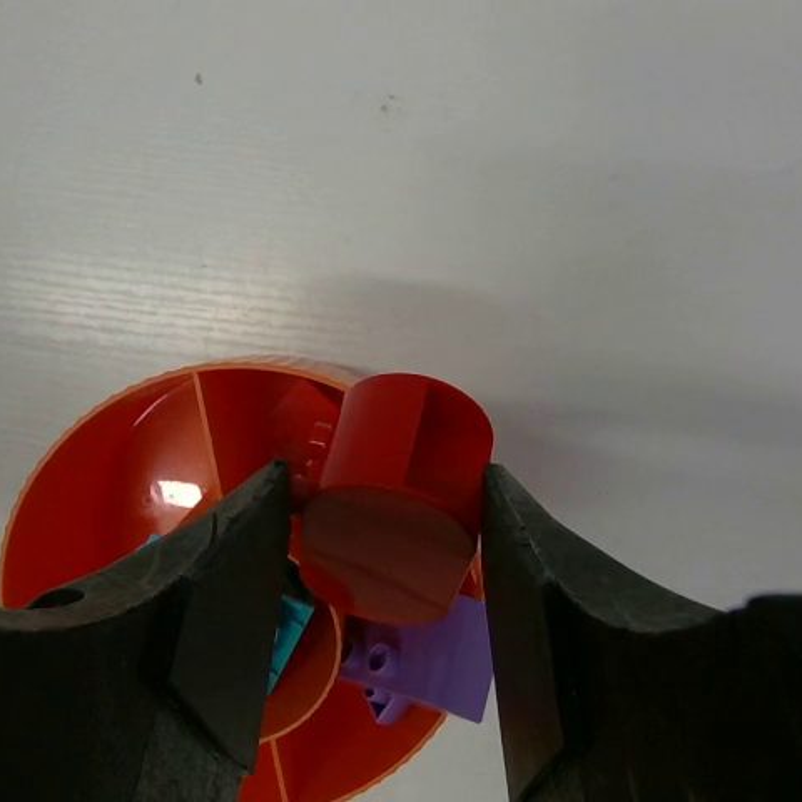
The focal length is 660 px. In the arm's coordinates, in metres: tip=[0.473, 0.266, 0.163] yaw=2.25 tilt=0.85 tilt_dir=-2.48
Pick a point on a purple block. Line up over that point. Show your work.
Purple block: pixel (430, 664)
Spot straight below the gripper: (383, 479)
Gap right in the image ≈ 0.013 m
Gap up in the image ≈ -0.058 m
Image right, in the arm's axes = (cos(yaw), sin(yaw)) = (cos(2.25), sin(2.25)) = (-0.628, 0.778)
Image up, in the arm's axes = (-sin(yaw), cos(yaw)) = (-0.778, -0.628)
Move = gap right × image right + gap up × image up = 0.013 × (-0.628, 0.778) + (-0.058) × (-0.778, -0.628) = (0.037, 0.047) m
Target = tip + move = (0.473, 0.266) + (0.037, 0.047) = (0.510, 0.313) m
Length of the move = √(0.037² + 0.047²) = 0.060 m
Lined up to begin with (within 0.02 m)? 0.060 ≥ 0.02, so no
